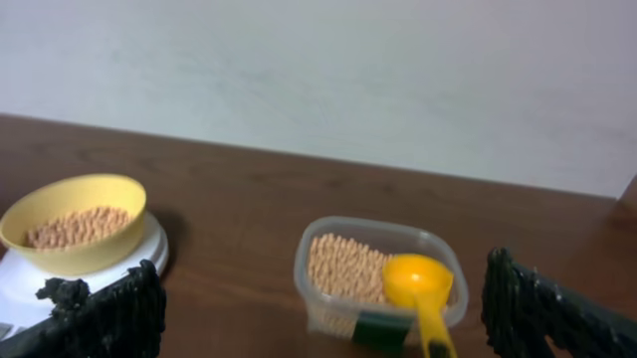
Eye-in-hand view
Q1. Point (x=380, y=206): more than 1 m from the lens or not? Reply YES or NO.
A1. NO.

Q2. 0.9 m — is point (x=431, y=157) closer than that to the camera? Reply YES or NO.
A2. YES.

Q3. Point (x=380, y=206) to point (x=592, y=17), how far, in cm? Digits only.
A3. 44.4

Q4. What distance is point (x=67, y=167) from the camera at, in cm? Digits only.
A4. 52.6

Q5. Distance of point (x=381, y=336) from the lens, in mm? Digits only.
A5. 291

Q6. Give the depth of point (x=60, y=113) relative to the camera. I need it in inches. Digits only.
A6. 24.5

